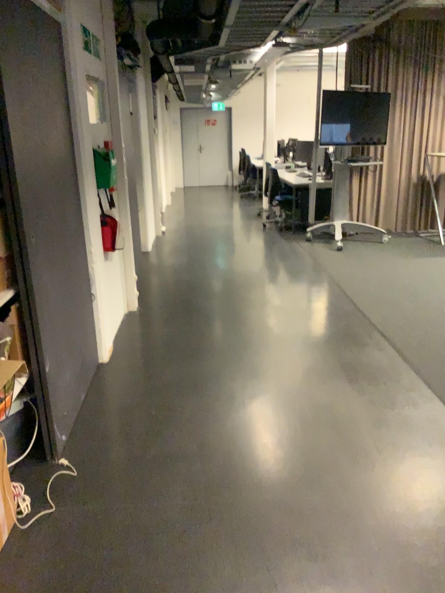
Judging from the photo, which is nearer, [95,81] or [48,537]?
[48,537]

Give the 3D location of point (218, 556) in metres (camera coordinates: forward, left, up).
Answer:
(1.81, 0.01, -0.97)

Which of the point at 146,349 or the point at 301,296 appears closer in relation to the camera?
the point at 146,349

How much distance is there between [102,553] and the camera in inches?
71.9

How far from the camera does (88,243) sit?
2.96 m

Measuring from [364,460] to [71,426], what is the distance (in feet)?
4.85

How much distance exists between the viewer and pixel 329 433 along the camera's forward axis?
2531 millimetres

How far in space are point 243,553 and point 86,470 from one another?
2.82ft

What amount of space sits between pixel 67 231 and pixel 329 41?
2.97m

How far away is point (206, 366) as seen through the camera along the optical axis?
129 inches

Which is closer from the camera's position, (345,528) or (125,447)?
(345,528)

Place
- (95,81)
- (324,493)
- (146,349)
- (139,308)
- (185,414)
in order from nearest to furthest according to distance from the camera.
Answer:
1. (324,493)
2. (185,414)
3. (95,81)
4. (146,349)
5. (139,308)

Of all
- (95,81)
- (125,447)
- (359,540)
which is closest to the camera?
(359,540)

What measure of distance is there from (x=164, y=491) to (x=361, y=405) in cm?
123

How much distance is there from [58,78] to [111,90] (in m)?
1.13

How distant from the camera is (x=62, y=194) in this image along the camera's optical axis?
2480 mm

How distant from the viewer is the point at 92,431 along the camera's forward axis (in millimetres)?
2580

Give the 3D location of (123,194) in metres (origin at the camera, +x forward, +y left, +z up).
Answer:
(3.96, 0.79, 0.76)

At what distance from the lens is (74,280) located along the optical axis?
2654 millimetres

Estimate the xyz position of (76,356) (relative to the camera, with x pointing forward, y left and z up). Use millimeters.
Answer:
(2643, 774, -356)

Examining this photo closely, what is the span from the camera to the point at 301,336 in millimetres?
3758

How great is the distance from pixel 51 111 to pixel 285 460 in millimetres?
1990

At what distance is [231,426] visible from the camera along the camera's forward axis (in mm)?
2607
